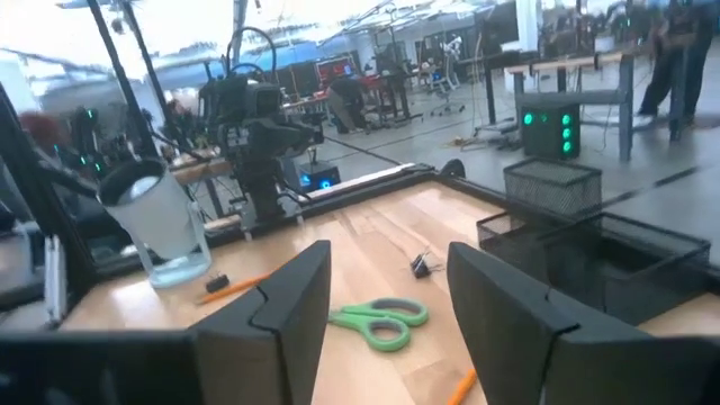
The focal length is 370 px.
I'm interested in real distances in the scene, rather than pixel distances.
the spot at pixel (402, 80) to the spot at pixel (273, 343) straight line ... 474 cm.
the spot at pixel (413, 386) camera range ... 31 cm.
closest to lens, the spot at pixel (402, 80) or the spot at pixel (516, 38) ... The spot at pixel (516, 38).
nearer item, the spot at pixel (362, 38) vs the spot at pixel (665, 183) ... The spot at pixel (665, 183).
